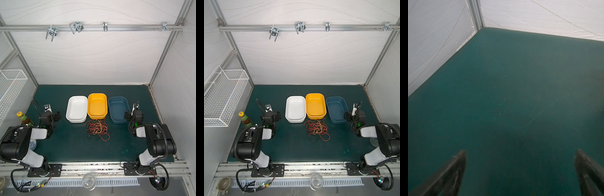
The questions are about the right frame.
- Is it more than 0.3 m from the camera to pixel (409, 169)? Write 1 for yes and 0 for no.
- 0
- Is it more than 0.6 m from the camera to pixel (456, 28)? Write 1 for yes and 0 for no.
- 0
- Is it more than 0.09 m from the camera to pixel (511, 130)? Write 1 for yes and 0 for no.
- 1
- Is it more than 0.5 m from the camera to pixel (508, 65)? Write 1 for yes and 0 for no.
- 0
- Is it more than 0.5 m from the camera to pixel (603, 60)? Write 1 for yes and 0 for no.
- 0
